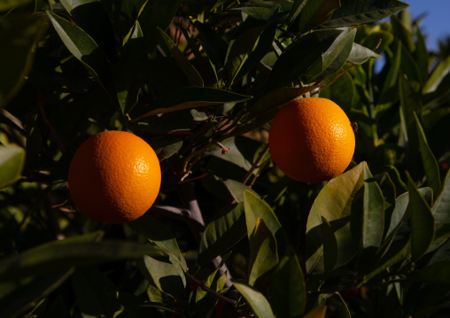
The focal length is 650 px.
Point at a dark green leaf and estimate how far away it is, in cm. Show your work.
Pixel: (336, 217)
Edge pixels: (316, 272), (359, 164)
Size in pixels = √((359 - 316)² + (272 - 164)²) = 116 px
Physical size ≈ 9.6 cm
Depth = focal length · physical size / size in pixels = 650 · 9.6 / 116 = 53.8 cm
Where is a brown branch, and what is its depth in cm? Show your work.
Pixel: (209, 290)
Edge pixels: (186, 275), (235, 305)
Size in pixels = √((235 - 186)² + (305 - 275)²) = 57 px
Physical size ≈ 4.6 cm
Depth = focal length · physical size / size in pixels = 650 · 4.6 / 57 = 52.5 cm
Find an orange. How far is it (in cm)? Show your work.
Pixel: (114, 177)
Edge pixels: (80, 210), (148, 144)
Size in pixels = √((148 - 80)² + (210 - 144)²) = 95 px
Physical size ≈ 7.2 cm
Depth = focal length · physical size / size in pixels = 650 · 7.2 / 95 = 49.3 cm
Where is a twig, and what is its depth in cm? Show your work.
Pixel: (48, 123)
Edge pixels: (38, 96), (62, 152)
Size in pixels = √((62 - 38)² + (152 - 96)²) = 61 px
Physical size ≈ 5.2 cm
Depth = focal length · physical size / size in pixels = 650 · 5.2 / 61 = 55.4 cm
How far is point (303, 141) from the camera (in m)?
0.528
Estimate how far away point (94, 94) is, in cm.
59.2
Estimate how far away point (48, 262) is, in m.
0.348
